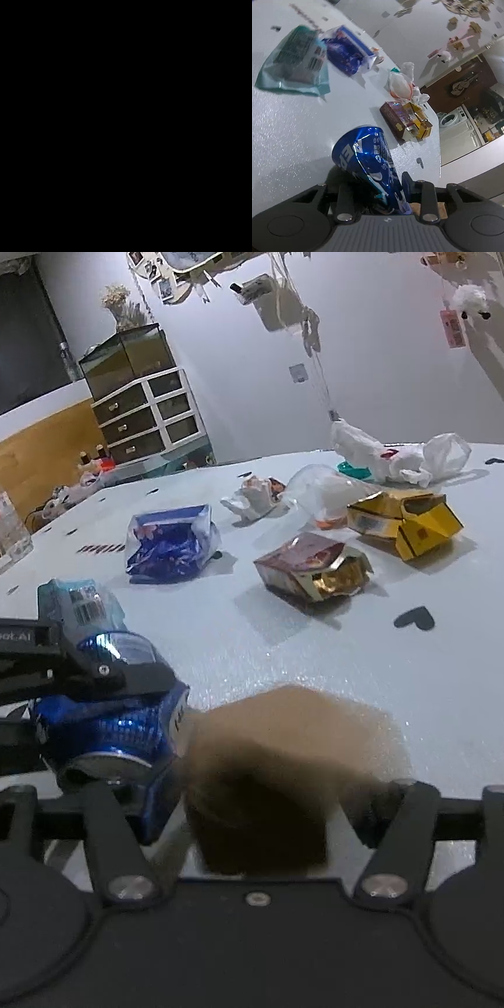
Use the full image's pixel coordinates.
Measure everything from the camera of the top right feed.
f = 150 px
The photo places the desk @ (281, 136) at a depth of one hundred thirty-one millimetres.
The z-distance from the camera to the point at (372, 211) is ninety-eight millimetres.
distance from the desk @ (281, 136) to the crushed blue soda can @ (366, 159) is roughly one hundred two millimetres
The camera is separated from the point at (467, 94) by two thousand eight hundred forty-two millimetres.
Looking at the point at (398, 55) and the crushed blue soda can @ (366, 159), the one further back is the point at (398, 55).
